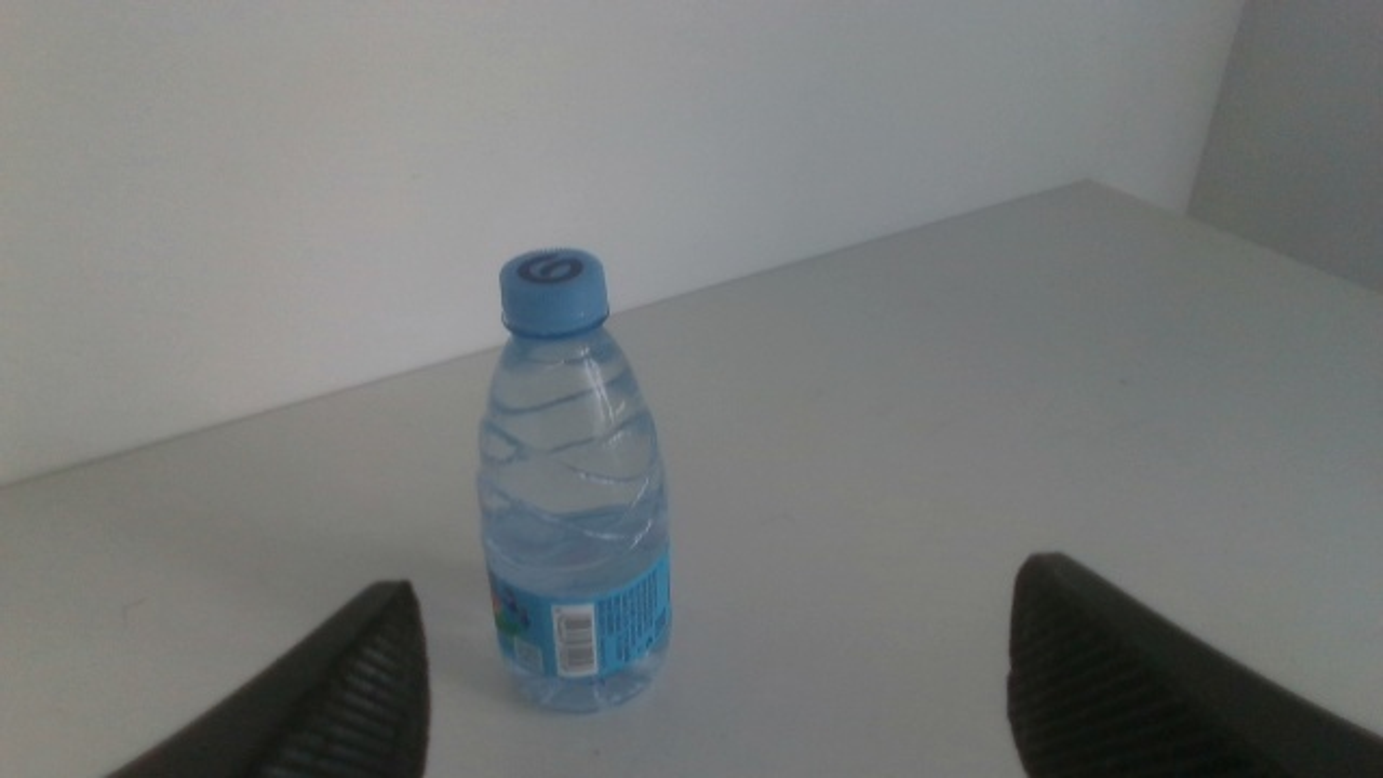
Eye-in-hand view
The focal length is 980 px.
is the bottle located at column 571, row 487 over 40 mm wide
Yes.

